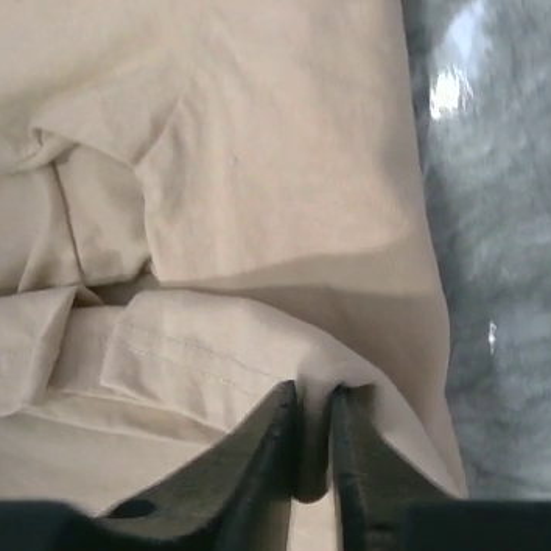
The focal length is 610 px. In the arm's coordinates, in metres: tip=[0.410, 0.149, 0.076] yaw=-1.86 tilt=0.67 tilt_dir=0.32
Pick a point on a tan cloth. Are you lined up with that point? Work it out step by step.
Tan cloth: pixel (154, 148)
Spot straight below the gripper: (315, 394)
Offset right in the picture: about -0.071 m
Offset up in the picture: about 0.054 m
Picture right, in the arm's axes = (cos(yaw), sin(yaw)) = (cos(-1.86), sin(-1.86)) = (-0.285, -0.958)
Picture up, in the arm's axes = (-sin(yaw), cos(yaw)) = (0.958, -0.285)
Move = offset right * picture right + offset up * picture up = -0.071 * (-0.285, -0.958) + 0.054 * (0.958, -0.285) = (0.072, 0.053) m
Target = tip + move = (0.410, 0.149) + (0.072, 0.053) = (0.482, 0.202) m
Length of the move = sqrt(0.072^2 + 0.053^2) = 0.089 m
Lined up (within 0.02 m)? 0.089 >= 0.02, so no
